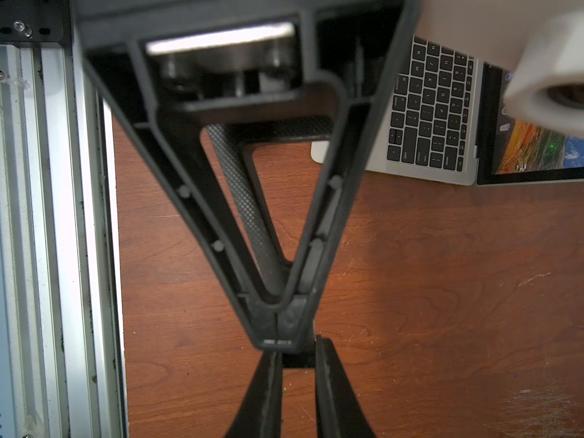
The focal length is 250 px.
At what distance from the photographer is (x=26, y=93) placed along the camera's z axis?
26.2 cm

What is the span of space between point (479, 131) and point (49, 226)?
20.13 inches

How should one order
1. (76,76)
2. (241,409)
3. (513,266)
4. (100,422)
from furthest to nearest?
(513,266)
(100,422)
(76,76)
(241,409)

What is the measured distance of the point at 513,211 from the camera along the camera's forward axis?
1.057ft

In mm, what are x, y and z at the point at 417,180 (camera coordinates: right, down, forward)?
(160, -46, 305)

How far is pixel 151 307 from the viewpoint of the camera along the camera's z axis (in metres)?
0.288

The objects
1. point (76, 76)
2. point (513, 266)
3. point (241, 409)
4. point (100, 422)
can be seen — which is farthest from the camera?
point (513, 266)

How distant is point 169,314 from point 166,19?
0.996ft

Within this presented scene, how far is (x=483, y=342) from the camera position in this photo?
0.329 metres

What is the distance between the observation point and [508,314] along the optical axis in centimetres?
33.1

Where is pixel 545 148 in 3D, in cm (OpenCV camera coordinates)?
(26.2, -6.8, 24.1)

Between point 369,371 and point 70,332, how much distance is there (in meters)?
0.351

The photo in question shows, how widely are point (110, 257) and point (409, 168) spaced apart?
0.362 metres

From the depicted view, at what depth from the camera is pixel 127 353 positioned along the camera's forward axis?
28.9 centimetres

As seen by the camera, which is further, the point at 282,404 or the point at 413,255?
the point at 413,255

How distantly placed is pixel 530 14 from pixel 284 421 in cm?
11.9

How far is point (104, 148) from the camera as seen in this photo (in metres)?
0.275

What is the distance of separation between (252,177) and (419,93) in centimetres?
30.2

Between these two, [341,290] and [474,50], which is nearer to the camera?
[474,50]

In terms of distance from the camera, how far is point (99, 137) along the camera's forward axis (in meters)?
0.274

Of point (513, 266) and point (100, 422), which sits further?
point (513, 266)

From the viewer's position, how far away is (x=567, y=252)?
335mm

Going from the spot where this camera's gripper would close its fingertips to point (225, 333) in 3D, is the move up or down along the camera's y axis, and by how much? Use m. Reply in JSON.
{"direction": "down", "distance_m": 0.077}

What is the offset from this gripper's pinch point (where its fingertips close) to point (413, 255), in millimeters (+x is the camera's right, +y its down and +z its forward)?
(153, -6, 216)

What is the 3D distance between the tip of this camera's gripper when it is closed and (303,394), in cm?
2.6

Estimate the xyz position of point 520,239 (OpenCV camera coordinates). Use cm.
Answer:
(31.7, 2.6, 32.6)

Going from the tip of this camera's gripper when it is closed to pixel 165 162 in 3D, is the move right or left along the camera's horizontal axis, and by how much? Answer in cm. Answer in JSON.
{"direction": "left", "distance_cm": 3.5}
